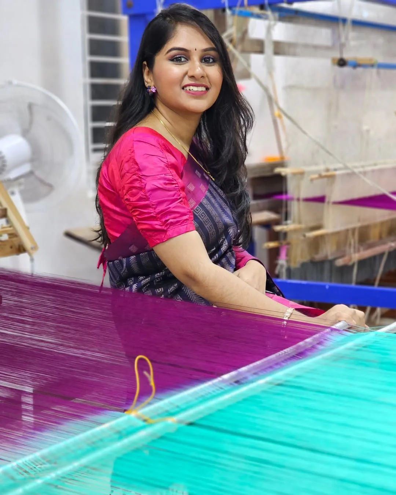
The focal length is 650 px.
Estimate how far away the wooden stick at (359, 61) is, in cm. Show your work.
Edges: (331, 62), (376, 62)
Real size: about 24.7 cm
Size in pixels = 376 - 331 = 45 px
Depth = focal length * real size / size in pixels = 650 * 24.7 / 45 = 356.8 cm
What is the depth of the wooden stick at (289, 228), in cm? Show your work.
Edges: (273, 229), (305, 225)
Real size: about 17.2 cm
Size in pixels = sqrt((305 - 273)^2 + (229 - 225)^2) = 32 px
Depth = focal length * real size / size in pixels = 650 * 17.2 / 32 = 349.4 cm
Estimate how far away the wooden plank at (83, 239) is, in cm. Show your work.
Edges: (64, 231), (101, 248)
Real size: about 26.7 cm
Size in pixels = sqrt((101 - 64)^2 + (248 - 231)^2) = 41 px
Depth = focal length * real size / size in pixels = 650 * 26.7 / 41 = 423.3 cm
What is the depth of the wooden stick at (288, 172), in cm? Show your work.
Edges: (274, 172), (305, 171)
Real size: about 16.0 cm
Size in pixels = sqrt((305 - 274)^2 + (172 - 171)^2) = 31 px
Depth = focal length * real size / size in pixels = 650 * 16.0 / 31 = 335.5 cm
